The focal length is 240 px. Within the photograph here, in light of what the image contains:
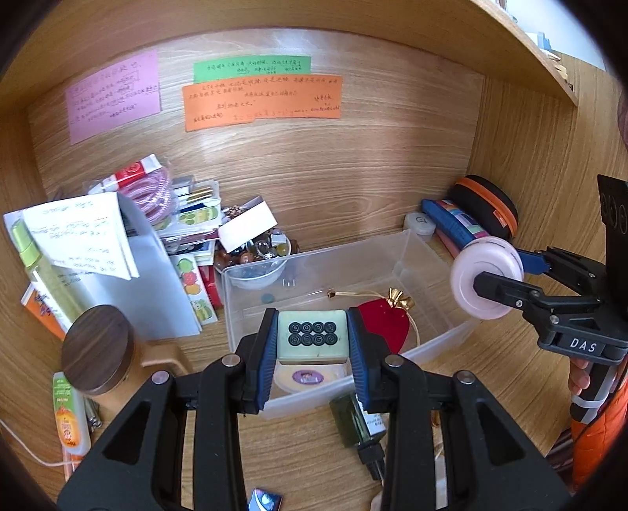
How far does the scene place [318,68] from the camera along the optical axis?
0.801 ft

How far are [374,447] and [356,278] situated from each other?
228 millimetres

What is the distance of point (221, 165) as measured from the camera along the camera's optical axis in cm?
28.9

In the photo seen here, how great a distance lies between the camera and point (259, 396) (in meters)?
0.067

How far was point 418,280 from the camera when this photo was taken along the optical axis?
321mm

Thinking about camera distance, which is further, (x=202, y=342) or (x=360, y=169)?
(x=360, y=169)

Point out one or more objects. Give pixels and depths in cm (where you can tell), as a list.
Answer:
- clear bin (397, 251)
- mahjong-style tile (313, 334): 10.5 cm

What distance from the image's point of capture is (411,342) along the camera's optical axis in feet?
0.880

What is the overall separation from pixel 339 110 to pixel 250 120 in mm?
124

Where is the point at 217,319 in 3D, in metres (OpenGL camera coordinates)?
(-0.126, -0.086, -0.290)

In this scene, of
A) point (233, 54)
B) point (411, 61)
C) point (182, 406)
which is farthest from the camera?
point (411, 61)

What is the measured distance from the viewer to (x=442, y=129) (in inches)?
14.04

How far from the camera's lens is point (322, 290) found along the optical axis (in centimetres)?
33.3

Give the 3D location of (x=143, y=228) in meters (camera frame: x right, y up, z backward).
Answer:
(-0.145, 0.022, -0.166)

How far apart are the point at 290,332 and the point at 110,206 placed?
0.458ft

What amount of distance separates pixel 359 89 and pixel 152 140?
288mm

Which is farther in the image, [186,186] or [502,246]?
[186,186]

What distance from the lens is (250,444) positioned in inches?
6.85
